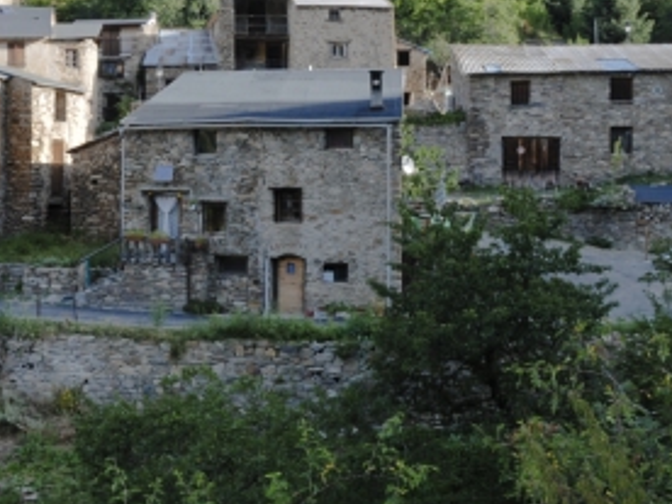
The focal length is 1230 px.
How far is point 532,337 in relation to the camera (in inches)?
765

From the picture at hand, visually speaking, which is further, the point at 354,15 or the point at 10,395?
the point at 354,15

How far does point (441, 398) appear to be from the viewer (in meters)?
19.8

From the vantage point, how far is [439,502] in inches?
641

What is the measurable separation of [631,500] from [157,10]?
167 feet

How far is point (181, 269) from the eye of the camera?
2939cm

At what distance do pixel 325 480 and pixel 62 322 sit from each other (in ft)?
34.9

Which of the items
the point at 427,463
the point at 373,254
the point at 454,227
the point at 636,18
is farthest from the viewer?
the point at 636,18

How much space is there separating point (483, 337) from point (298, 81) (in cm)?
1595

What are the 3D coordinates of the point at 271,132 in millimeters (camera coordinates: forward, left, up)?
(29974, 1574, 2900)

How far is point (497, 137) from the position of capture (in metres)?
42.1

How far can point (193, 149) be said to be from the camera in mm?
30309

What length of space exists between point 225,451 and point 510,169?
2663cm

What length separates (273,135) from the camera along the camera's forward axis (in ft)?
98.4

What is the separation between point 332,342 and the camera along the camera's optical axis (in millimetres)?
24263

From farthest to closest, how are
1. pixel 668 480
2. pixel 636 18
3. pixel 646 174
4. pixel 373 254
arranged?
pixel 636 18 → pixel 646 174 → pixel 373 254 → pixel 668 480

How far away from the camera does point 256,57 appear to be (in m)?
47.9

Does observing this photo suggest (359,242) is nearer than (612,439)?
No

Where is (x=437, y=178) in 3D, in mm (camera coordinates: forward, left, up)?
(39500, -3093, 2310)

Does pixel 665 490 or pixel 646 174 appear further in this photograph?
pixel 646 174

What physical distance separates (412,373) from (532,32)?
4098 cm

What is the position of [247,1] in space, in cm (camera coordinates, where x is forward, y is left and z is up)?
(4714, 340, 966)

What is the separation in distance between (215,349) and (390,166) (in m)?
7.64
